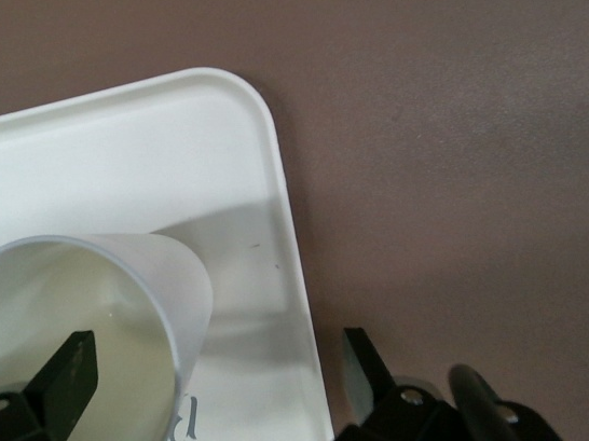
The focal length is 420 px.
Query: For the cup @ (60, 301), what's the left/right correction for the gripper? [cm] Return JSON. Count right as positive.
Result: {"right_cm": -6.7}
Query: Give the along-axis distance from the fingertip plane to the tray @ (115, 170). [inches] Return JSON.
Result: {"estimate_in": 1.8}
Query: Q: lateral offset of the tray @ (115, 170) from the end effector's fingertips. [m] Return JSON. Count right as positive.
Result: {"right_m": -0.052}
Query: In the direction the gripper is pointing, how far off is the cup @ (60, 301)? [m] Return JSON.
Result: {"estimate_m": 0.011}
